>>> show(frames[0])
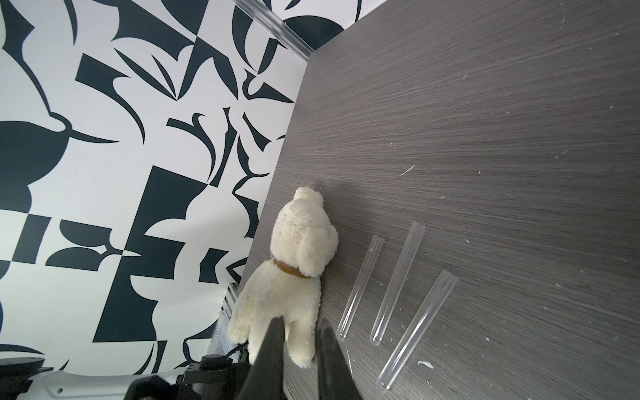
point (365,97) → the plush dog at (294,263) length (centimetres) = 32.3
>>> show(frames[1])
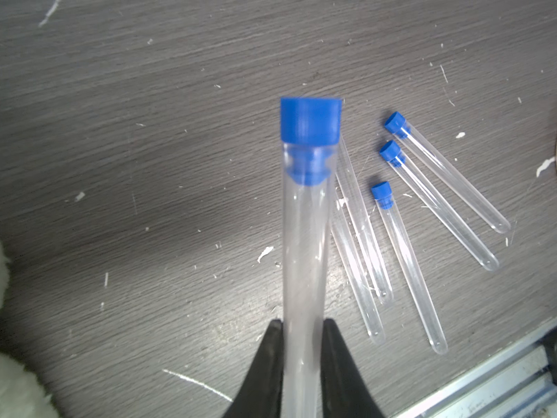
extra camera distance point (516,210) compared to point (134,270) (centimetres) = 4.2
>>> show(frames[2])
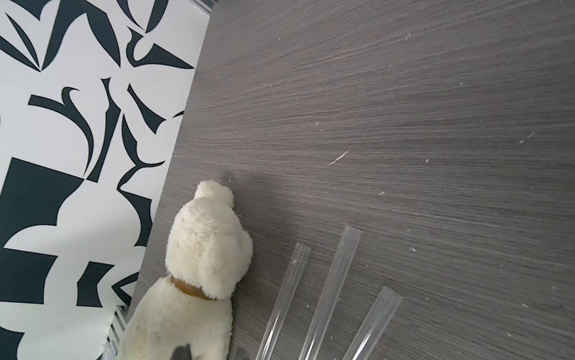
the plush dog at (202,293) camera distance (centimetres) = 32.3
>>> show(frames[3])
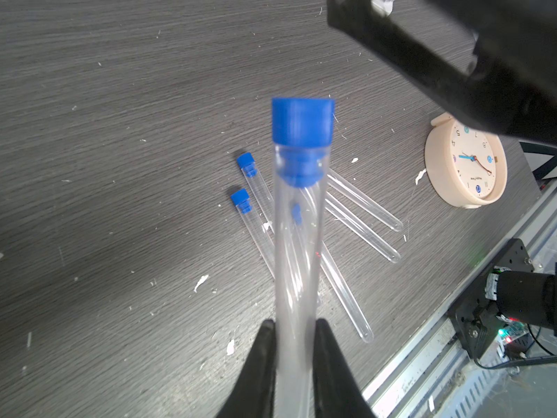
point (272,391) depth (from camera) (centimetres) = 7.3
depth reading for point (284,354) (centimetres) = 8.3
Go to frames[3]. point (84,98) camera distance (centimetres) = 19.7
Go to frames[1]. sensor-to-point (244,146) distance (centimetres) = 18.3
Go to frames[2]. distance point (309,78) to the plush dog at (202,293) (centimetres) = 29.1
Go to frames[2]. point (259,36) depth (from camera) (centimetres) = 53.0
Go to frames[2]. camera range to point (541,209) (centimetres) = 23.0
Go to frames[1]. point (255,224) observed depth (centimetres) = 18.7
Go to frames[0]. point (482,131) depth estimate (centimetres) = 25.1
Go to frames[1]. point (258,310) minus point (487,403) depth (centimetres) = -3.3
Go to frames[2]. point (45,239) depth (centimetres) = 49.8
